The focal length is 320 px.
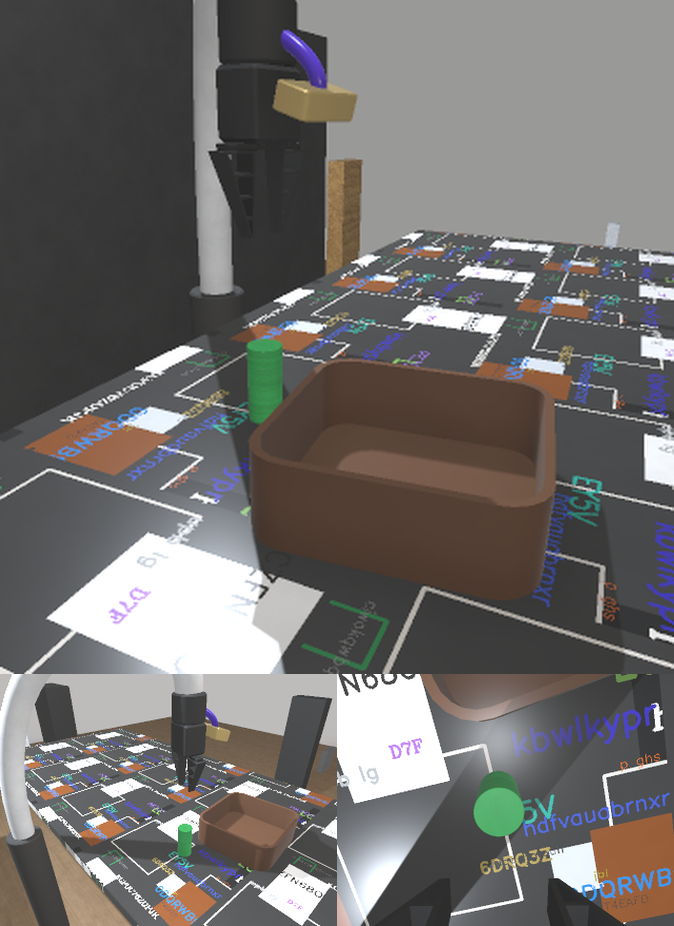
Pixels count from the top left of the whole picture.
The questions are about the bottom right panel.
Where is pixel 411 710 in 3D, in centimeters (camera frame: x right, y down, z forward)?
(-8.2, -7.7, 28.0)

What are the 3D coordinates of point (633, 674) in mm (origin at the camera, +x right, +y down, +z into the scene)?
(108, -105, 279)

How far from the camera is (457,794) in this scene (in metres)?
0.30

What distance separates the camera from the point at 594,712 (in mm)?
285

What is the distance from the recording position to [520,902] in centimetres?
32.6

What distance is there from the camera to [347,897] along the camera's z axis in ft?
1.05

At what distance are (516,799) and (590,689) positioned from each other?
5.11 inches

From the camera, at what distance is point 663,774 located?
299 millimetres

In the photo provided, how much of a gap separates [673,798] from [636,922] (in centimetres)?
13.5

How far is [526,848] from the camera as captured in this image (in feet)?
1.02

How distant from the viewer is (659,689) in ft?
0.93

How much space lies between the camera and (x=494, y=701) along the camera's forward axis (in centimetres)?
27.7
